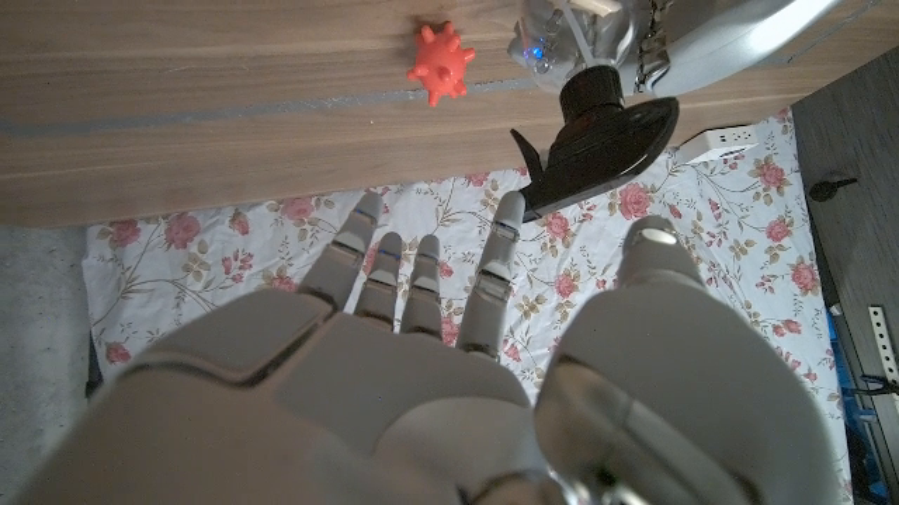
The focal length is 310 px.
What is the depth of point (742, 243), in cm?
77.1
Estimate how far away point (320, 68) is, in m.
0.328
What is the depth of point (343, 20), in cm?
28.4
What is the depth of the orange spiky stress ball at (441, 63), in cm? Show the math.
Actual size ~ 4.7 cm
Opposite edges: (416, 58), (464, 69)
Apparent size = sqrt((464 - 416)**2 + (69 - 58)**2) = 49 px
Depth = focal length * actual size / apparent size = 310 * 4.7 / 49 = 29.7 cm
